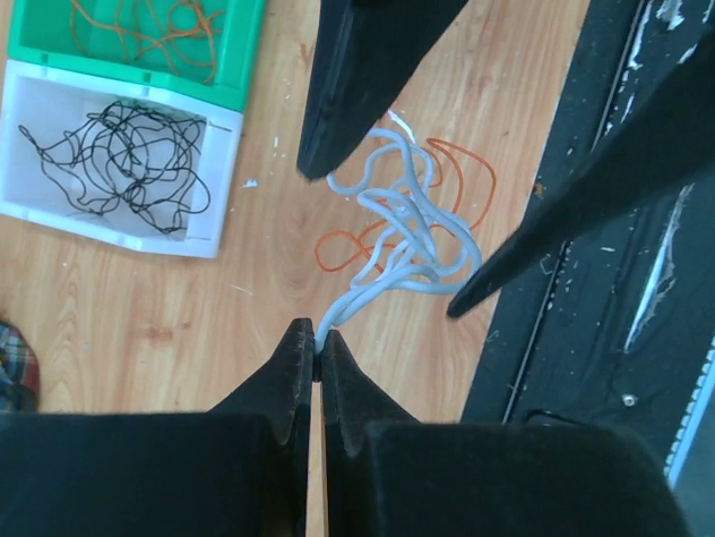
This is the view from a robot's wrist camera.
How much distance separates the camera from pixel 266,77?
41.1 cm
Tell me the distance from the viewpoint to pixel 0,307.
46.9 cm
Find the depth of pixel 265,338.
43.3 cm
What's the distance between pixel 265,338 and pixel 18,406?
26.3 cm
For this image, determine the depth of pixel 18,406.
45.3 cm
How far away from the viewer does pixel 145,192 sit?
42.7 cm
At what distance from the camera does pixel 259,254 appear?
42.7 cm
